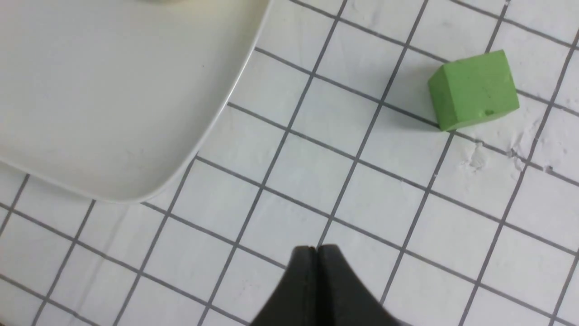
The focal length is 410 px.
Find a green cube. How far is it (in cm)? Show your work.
Location: (471, 85)
Edge pixels: (432, 100), (512, 80)
Span in the image = sqrt((512 - 432)^2 + (100 - 80)^2) = 82 px
Actual span: about 4.6 cm
Depth = focal length * actual span / span in the image = 410 * 4.6 / 82 = 23.0 cm
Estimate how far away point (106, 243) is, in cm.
26.9
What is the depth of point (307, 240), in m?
0.26
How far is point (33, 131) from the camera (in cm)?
27.1
